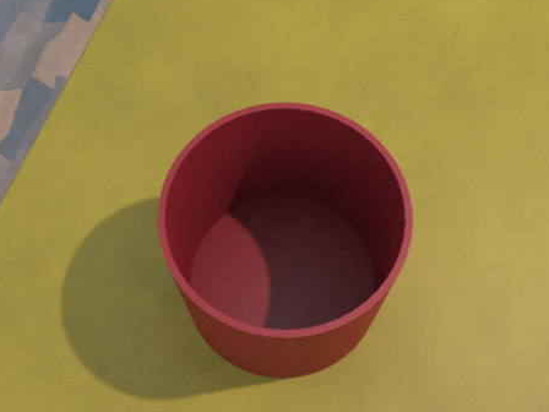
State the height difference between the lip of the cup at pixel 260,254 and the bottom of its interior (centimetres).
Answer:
8.0
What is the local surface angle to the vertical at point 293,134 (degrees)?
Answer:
0
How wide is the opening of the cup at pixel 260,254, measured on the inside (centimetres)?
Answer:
8.8
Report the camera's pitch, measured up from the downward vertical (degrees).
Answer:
24
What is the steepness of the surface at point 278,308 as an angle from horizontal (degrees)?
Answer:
0
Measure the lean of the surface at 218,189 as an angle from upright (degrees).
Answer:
0
